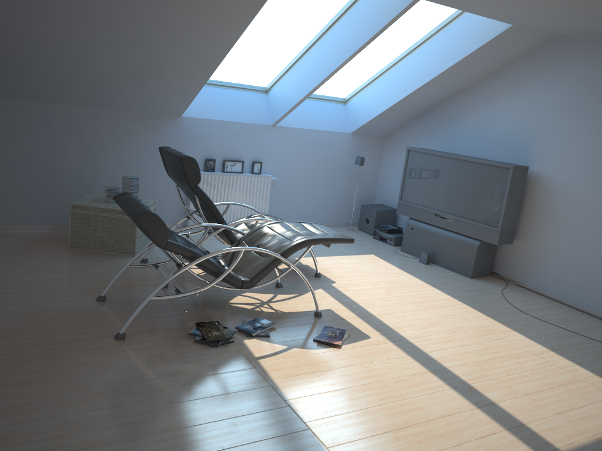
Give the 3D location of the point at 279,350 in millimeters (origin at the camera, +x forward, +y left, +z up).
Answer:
(4004, 162, -943)

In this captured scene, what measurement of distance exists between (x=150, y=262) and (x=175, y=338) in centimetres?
186

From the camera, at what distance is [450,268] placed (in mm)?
6762

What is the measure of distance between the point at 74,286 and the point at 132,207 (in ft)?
4.35

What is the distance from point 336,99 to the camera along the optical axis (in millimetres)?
8297

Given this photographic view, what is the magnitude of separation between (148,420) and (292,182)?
211 inches

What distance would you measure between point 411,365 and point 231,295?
6.04ft

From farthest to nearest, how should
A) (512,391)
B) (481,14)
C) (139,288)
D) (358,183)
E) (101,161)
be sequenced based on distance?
(358,183) > (101,161) > (481,14) > (139,288) > (512,391)

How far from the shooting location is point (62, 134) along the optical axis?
6259mm

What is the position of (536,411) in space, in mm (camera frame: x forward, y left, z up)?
(3557, -1581, -1256)

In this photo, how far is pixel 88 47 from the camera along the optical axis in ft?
16.8

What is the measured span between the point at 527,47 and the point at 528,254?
96.6 inches

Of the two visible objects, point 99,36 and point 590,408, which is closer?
point 590,408

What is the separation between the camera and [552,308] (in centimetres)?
574

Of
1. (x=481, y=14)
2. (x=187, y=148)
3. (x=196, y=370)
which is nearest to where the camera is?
(x=196, y=370)

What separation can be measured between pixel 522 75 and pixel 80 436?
19.8 feet

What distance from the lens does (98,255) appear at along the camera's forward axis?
569 cm

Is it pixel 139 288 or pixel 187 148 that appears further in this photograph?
pixel 187 148

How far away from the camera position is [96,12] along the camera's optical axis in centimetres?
462

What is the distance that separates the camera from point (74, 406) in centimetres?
301

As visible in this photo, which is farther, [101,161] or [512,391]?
[101,161]

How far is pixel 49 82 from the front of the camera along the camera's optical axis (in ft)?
18.6

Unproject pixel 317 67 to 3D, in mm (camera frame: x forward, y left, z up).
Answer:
(6524, -199, 1951)
